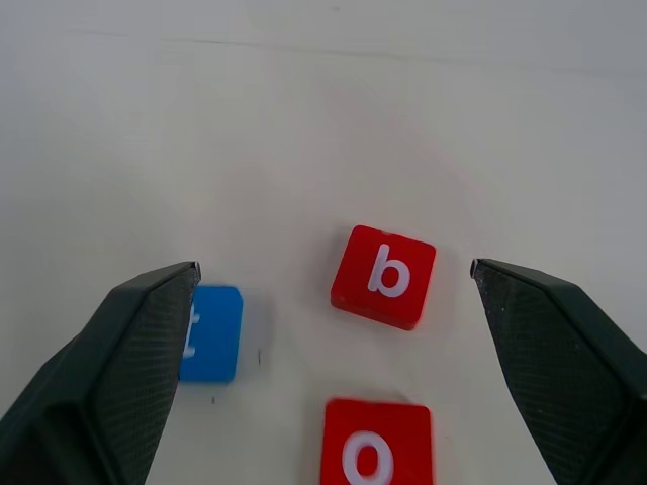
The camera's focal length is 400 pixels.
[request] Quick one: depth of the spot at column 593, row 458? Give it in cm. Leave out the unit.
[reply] 6.3
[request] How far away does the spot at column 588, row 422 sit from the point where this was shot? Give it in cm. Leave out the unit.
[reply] 6.4
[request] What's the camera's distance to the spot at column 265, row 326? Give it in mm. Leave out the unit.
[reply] 148
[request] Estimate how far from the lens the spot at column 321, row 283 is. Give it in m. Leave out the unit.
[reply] 0.156
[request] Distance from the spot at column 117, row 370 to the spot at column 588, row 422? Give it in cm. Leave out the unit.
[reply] 7.6
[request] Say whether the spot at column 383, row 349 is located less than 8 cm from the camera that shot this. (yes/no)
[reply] No.
